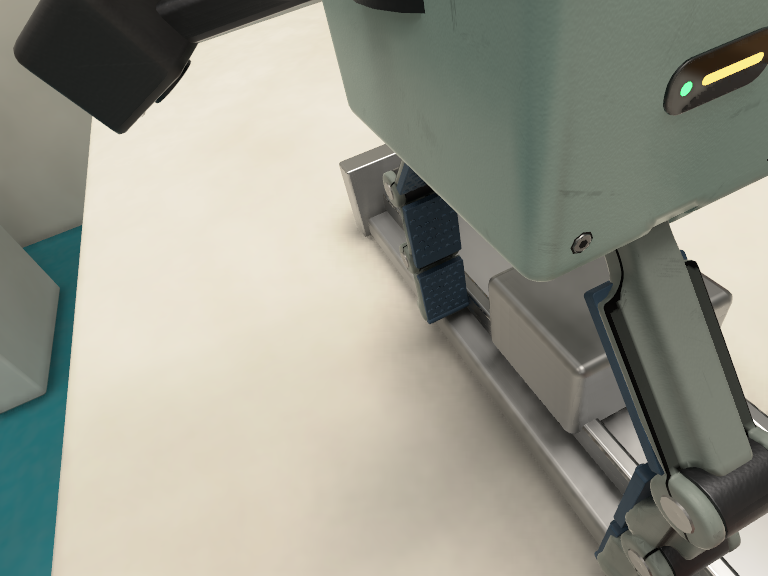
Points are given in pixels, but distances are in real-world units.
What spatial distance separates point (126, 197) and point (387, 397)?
359 mm

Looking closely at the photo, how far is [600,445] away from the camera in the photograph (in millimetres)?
184

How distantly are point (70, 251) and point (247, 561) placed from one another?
201.5 centimetres

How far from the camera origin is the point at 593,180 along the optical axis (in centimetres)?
7.1

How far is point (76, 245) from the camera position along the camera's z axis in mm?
1870

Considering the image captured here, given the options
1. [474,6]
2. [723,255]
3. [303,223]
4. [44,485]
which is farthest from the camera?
[44,485]

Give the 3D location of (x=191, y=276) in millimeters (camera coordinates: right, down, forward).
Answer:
(-142, -9, 357)

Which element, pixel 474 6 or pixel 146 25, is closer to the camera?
pixel 474 6

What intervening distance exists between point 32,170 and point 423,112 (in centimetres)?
218.1

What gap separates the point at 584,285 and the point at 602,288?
9.7 centimetres

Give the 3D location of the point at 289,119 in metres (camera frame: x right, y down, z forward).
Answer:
(-0.102, -0.181, 0.519)

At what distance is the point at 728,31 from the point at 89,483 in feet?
0.995

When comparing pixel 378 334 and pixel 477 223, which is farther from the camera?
pixel 378 334

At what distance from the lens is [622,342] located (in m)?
0.099

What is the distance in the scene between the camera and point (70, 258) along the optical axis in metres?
1.812

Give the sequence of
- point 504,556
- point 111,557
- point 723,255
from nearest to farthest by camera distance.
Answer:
point 504,556 → point 111,557 → point 723,255

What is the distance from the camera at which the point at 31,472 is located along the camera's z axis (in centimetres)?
116.5

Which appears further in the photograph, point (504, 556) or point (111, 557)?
point (111, 557)

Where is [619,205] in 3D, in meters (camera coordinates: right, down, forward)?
(0.038, -0.013, 0.078)

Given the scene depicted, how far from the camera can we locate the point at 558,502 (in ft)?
0.656

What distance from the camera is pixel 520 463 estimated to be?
21.4 centimetres

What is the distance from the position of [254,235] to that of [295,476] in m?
0.206

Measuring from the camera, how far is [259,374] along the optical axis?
0.915 feet
